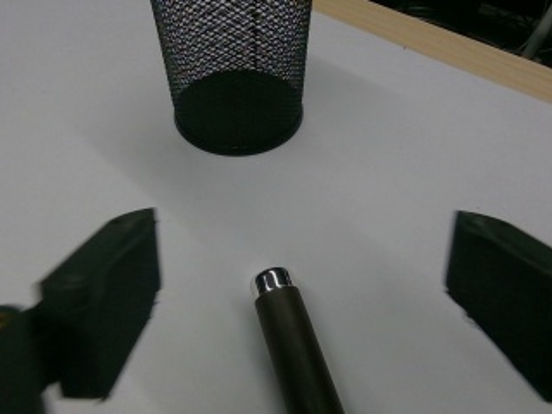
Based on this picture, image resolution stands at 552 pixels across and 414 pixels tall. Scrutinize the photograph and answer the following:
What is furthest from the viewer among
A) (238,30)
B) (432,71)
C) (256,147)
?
(432,71)

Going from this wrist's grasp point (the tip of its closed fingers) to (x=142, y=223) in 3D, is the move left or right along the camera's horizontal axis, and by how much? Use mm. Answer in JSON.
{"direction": "left", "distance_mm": 38}

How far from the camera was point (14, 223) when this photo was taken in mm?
189

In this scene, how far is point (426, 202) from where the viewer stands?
0.665 feet

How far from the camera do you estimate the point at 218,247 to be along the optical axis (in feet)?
0.599

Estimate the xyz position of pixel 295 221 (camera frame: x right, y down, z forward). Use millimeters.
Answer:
(10, 8, 193)

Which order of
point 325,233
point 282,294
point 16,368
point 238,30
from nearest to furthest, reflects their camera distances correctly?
1. point 16,368
2. point 282,294
3. point 238,30
4. point 325,233

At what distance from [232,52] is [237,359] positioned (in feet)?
0.443

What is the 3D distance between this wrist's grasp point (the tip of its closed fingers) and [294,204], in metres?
0.088

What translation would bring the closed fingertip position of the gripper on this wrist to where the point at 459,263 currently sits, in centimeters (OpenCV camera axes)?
(3.6, 0.7, -2.4)

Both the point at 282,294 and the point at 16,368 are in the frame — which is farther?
the point at 282,294

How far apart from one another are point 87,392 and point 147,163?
168 millimetres

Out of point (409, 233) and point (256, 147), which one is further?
point (256, 147)

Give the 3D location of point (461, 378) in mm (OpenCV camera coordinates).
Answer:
(73, 68, 148)

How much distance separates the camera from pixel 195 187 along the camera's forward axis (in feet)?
0.677

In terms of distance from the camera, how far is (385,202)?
0.202 meters

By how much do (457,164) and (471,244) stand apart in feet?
0.511

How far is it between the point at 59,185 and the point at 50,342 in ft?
0.554

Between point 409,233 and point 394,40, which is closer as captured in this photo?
point 409,233

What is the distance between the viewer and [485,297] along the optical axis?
8.1 cm

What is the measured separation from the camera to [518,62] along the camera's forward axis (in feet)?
1.086

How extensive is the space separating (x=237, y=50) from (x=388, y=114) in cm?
12.0

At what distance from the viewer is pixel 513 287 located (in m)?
0.073

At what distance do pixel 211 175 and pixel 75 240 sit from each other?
7.7 centimetres

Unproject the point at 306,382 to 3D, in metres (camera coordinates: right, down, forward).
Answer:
(0.010, 0.059, 0.127)

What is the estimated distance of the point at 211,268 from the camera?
17.5cm

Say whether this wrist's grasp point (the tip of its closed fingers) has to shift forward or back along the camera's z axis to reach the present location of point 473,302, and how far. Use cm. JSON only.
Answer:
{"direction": "back", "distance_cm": 2.7}
